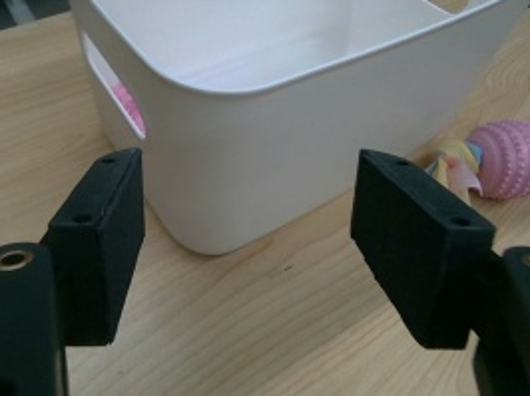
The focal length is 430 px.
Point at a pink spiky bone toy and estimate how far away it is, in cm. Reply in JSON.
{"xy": [511, 162], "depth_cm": 28.1}
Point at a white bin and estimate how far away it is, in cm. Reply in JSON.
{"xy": [287, 62], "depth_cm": 40.3}
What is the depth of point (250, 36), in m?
0.388
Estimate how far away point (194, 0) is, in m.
0.334
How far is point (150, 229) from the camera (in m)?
0.289
